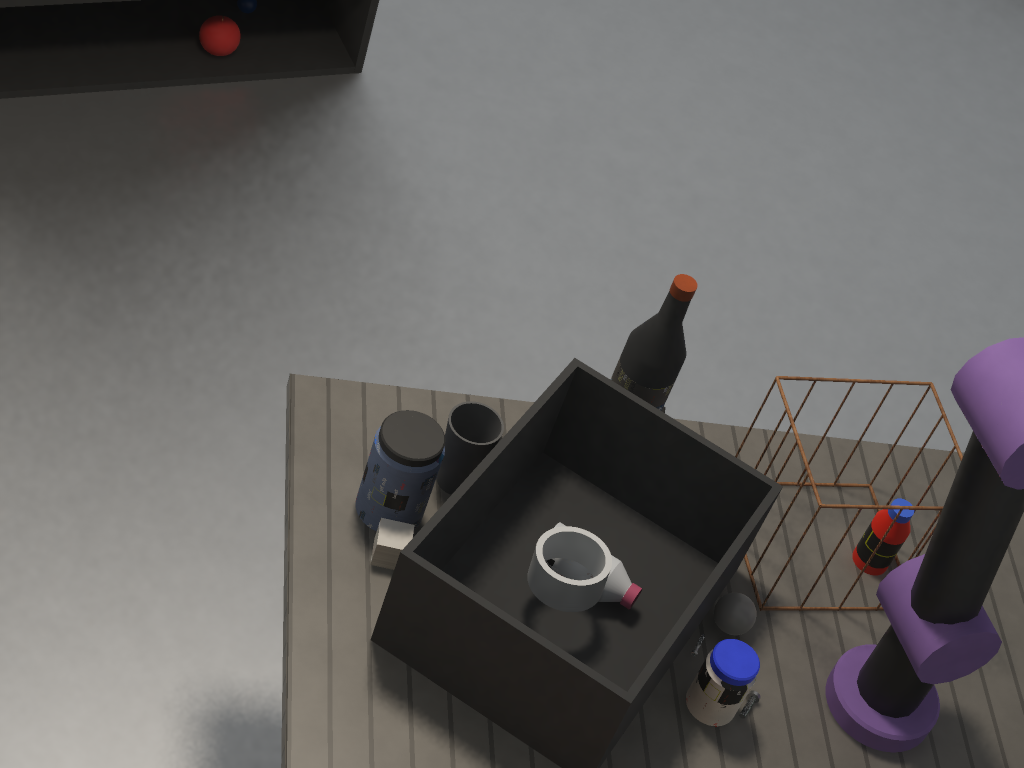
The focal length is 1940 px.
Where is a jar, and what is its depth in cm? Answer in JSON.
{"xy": [401, 469], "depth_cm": 226.8}
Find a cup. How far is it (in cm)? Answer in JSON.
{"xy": [467, 442], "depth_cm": 234.2}
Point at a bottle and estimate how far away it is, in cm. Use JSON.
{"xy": [889, 541], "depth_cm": 246.4}
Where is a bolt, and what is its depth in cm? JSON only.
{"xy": [750, 702], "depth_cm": 231.4}
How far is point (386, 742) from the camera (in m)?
2.165
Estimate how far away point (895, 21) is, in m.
4.622
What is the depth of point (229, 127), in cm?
378.3
